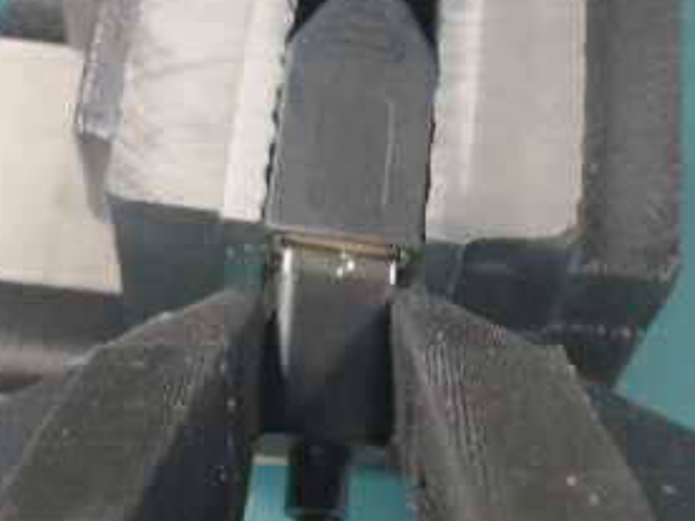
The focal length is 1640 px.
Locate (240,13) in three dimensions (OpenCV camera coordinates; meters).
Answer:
(-0.014, -0.031, 0.208)

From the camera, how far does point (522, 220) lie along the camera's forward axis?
20.2 centimetres

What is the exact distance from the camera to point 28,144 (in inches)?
9.08

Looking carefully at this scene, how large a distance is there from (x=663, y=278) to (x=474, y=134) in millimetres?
32

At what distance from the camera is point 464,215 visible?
201 mm

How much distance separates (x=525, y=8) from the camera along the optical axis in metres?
0.21

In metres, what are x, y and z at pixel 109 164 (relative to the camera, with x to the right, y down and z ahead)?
(-0.029, -0.012, 0.199)

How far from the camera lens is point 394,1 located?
0.21 m

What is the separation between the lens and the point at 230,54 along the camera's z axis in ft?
0.68

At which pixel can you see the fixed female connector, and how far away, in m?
(351, 129), 0.202 m

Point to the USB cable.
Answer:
(341, 361)

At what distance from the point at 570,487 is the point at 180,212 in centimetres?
10.6

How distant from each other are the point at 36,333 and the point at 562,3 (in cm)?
8.8

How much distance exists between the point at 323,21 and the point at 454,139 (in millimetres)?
22

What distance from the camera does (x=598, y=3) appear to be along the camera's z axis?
8.74 inches

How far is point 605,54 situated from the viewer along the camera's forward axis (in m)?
0.23
